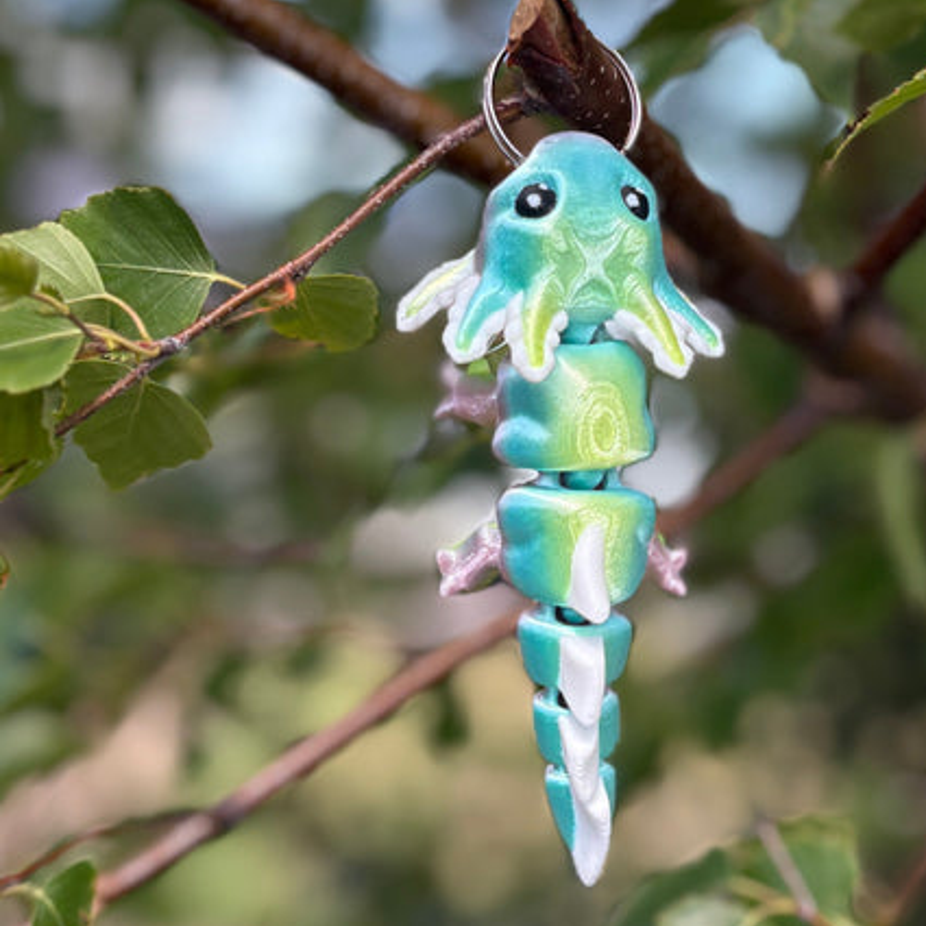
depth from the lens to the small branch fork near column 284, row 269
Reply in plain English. 28.5 cm from the camera.
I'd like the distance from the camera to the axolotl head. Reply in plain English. Roughly 29.1 cm from the viewpoint.
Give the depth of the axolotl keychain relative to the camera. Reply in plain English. 29.0 cm.
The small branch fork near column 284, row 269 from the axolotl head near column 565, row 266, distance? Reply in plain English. I'd say 4.2 cm.
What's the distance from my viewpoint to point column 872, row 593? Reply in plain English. 56.8 cm from the camera.
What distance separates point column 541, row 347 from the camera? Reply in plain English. That's 28.6 cm.
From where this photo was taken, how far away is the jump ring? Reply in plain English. 32.0 cm.
